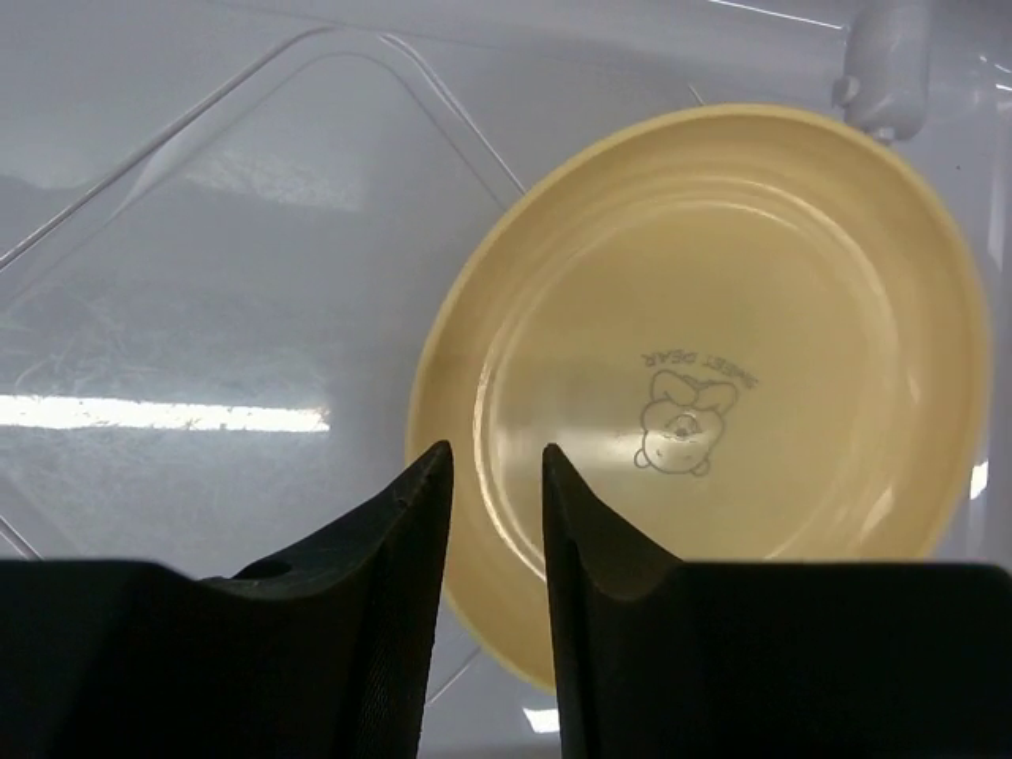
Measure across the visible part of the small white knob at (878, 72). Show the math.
Physical span ≈ 3.2 cm
Edge pixels: (842, 72), (927, 72)
Apparent span = 927 - 842 = 85 px
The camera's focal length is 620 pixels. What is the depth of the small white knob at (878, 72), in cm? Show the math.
Distance from the camera = focal length · physical span / apparent span = 620 · 3.2 / 85 = 23.3 cm
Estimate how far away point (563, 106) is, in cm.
22.5
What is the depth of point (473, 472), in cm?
21.3
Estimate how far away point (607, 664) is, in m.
0.053
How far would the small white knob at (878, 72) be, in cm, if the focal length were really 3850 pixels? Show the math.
Distance from the camera = focal length · physical span / apparent span = 3850 · 3.2 / 85 = 144.9 cm
